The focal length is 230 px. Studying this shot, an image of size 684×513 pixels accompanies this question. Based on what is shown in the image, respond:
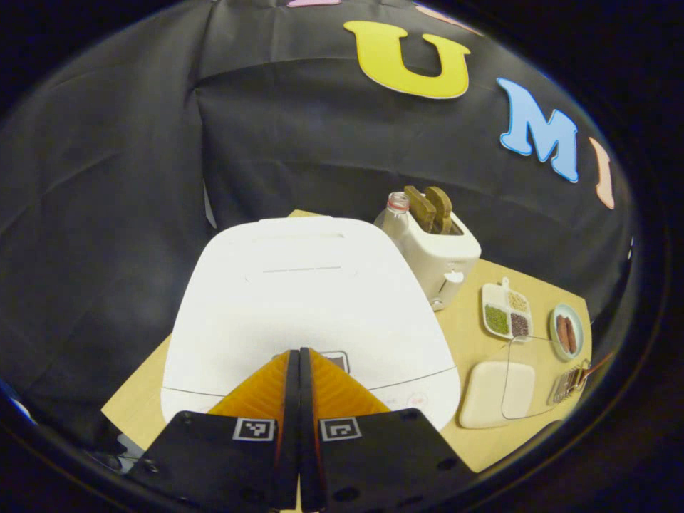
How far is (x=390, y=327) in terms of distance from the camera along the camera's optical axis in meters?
0.178

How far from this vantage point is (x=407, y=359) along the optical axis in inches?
5.98

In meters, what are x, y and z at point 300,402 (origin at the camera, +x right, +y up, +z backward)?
(-0.015, -0.075, -0.081)

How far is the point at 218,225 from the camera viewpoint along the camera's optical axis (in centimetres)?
83.6

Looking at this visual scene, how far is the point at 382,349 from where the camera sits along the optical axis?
0.159 m

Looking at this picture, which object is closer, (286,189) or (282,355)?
(282,355)

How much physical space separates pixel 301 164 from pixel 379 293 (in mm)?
595

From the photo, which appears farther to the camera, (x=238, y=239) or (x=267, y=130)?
(x=267, y=130)

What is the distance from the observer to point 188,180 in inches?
24.16

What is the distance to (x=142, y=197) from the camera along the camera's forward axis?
0.463 m

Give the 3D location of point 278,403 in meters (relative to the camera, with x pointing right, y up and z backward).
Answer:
(-0.024, -0.075, -0.079)

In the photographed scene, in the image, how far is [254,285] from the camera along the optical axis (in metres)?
0.203

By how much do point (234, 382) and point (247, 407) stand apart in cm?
6.2

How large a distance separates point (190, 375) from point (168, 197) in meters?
0.710

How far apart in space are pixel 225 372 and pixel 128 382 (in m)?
0.345

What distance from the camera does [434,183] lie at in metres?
0.619

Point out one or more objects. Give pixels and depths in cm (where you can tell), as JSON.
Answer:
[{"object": "cooker", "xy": [307, 299], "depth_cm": 19.6}, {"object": "button", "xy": [335, 360]}]

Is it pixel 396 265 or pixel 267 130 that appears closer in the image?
pixel 396 265
